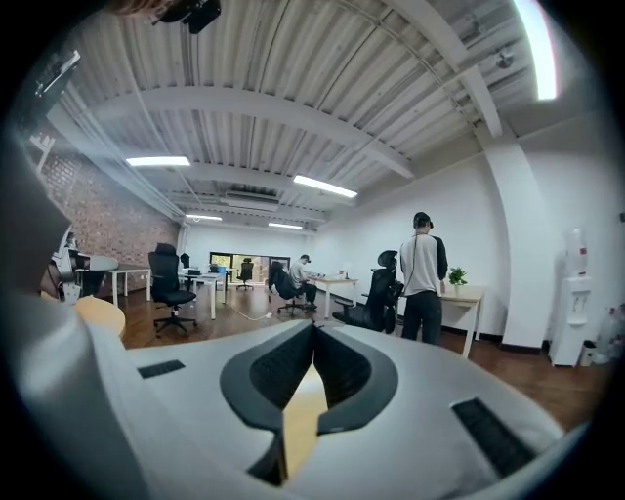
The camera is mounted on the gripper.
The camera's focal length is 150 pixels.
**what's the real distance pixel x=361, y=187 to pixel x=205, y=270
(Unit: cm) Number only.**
399.0

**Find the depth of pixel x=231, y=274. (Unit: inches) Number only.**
210.3

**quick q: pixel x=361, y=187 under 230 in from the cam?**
Yes.

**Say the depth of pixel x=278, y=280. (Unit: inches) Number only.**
104.8

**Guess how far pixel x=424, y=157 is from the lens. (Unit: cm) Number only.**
206.1

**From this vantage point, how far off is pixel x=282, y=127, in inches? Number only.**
70.5

